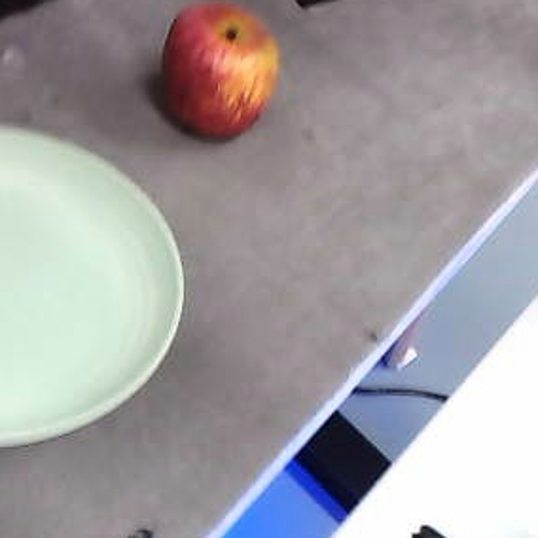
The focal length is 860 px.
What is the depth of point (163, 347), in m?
0.442
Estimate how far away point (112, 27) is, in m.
0.590
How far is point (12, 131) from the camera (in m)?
0.494
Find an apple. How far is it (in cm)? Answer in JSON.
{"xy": [218, 55], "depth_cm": 51.6}
